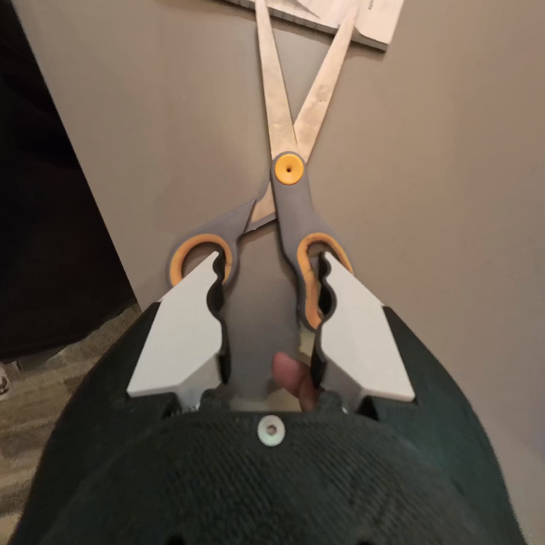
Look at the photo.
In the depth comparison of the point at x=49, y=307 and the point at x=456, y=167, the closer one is the point at x=456, y=167.
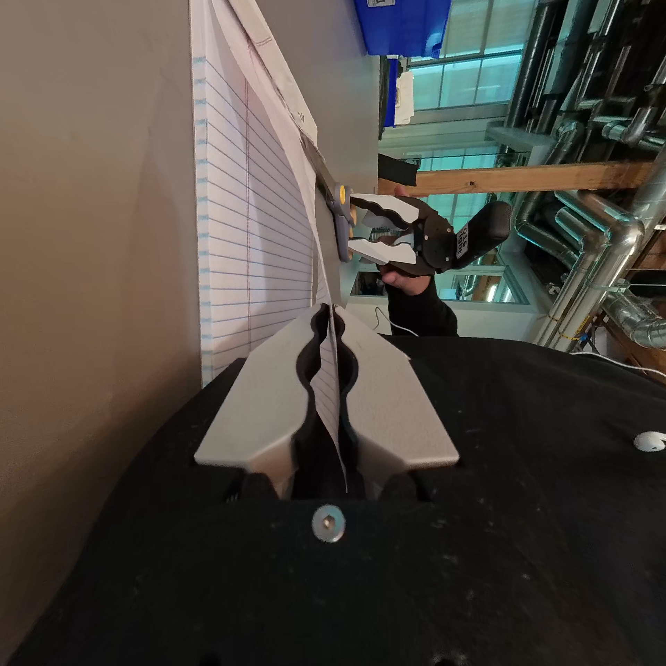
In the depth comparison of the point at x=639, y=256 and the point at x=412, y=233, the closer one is the point at x=412, y=233.
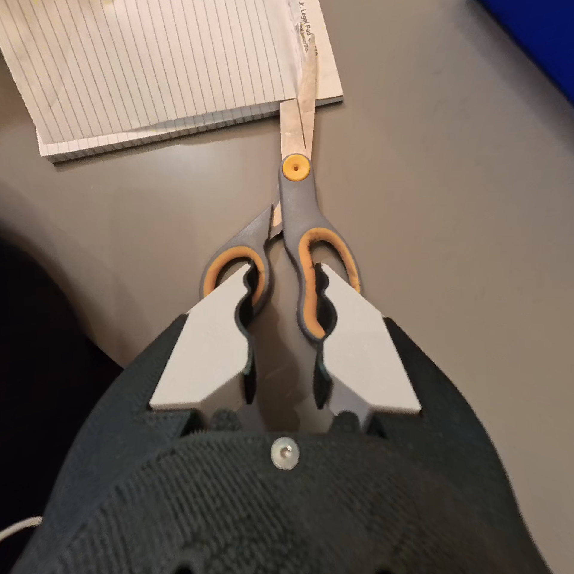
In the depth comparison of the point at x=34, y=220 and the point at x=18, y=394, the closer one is the point at x=18, y=394.
